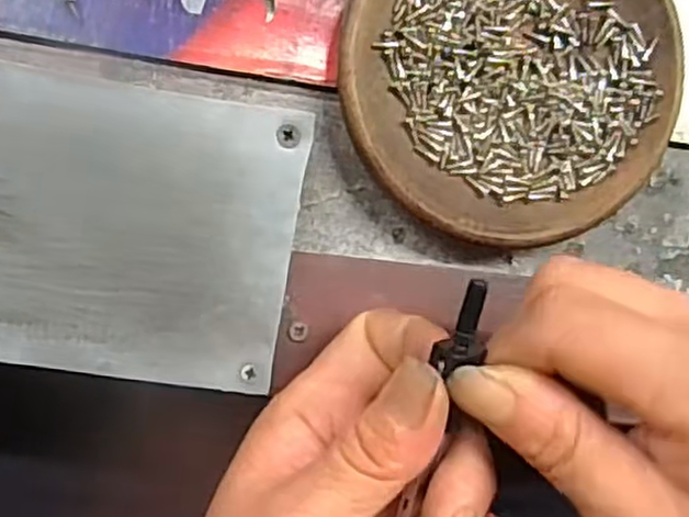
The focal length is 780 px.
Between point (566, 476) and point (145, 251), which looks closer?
point (566, 476)

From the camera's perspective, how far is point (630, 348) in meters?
0.184

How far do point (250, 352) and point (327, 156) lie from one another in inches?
2.85

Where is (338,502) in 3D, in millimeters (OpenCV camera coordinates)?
(-2, 62, 200)

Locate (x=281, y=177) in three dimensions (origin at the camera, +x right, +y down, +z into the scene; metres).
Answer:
(-0.021, -0.027, 0.258)

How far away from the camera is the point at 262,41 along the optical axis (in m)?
0.262

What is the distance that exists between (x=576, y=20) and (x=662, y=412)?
0.148m

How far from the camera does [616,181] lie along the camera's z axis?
0.890 feet

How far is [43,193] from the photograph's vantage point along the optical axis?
245mm

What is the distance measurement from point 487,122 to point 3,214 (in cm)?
16.2

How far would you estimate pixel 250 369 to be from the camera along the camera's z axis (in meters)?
0.260

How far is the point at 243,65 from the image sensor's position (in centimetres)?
26.2

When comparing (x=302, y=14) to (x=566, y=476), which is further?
(x=302, y=14)

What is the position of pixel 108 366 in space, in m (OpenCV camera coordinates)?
(-0.077, 0.035, 0.250)

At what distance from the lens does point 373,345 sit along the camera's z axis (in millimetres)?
240

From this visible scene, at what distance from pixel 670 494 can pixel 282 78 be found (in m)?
0.172

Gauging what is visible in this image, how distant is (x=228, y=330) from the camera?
0.846ft

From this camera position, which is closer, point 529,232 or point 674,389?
point 674,389

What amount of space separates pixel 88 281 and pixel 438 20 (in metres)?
0.144

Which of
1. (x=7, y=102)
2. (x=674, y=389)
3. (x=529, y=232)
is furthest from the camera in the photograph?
(x=529, y=232)

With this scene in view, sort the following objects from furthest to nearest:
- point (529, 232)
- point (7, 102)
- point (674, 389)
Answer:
point (529, 232), point (7, 102), point (674, 389)

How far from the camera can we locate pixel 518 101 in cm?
27.2
